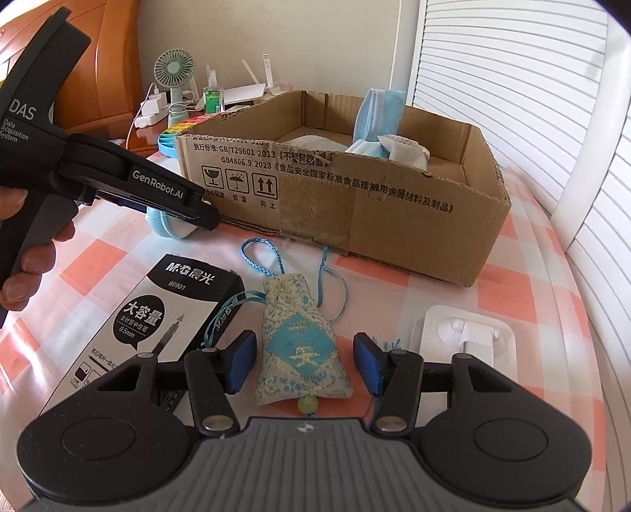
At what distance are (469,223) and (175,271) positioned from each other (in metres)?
0.19

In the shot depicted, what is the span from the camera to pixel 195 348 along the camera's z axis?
0.14 m

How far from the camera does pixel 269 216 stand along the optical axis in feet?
0.74

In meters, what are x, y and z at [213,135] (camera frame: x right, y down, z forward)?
(-0.086, -0.128, 0.248)

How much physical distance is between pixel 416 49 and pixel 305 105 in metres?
0.65

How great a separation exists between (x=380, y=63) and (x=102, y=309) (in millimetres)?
1008

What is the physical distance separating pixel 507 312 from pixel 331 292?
135 millimetres

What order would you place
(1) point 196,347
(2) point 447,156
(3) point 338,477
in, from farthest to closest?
(2) point 447,156 → (1) point 196,347 → (3) point 338,477

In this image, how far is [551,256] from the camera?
0.23 metres

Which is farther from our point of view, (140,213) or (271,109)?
(271,109)

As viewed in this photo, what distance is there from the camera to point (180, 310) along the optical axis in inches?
6.07

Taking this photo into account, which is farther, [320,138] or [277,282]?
[320,138]

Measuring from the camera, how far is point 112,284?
0.20 m

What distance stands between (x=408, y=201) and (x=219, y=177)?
0.468ft

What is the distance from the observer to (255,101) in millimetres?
738

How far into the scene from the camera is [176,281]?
0.17 metres

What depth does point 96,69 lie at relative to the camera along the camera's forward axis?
53.1cm

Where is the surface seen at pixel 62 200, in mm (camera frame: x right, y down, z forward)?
(-125, -36, 110)

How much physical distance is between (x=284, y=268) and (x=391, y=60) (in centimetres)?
93.4

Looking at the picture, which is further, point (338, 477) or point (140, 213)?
point (140, 213)

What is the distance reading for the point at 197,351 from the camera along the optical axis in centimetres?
9.1

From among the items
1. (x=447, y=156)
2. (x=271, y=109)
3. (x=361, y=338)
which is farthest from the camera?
(x=447, y=156)

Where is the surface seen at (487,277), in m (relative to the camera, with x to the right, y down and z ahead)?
(0.148, 0.006, 0.206)
